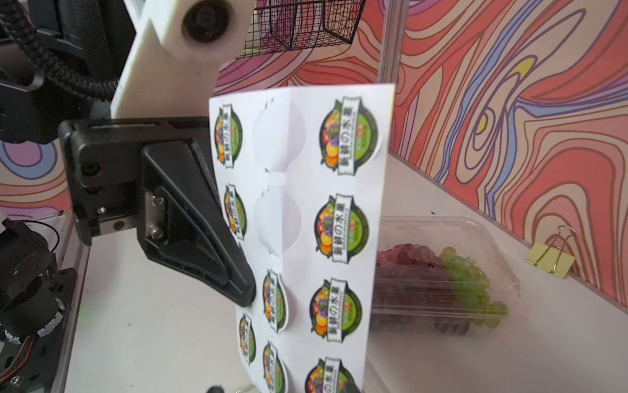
camera depth of pixel [539, 147]: 561 mm
farther from camera (the sheet @ [301, 245] vs pixel [13, 294]): pixel [13, 294]
front-most of pixel [457, 62], pixel [133, 67]: pixel [133, 67]
pixel [347, 52] z distance from camera: 767 mm
pixel [13, 294] to the sheet @ [301, 245] straight line: 414 mm
depth reading for pixel [581, 280]: 514 mm
Euclidean distance pixel [539, 147] to pixel [158, 7]: 616 mm
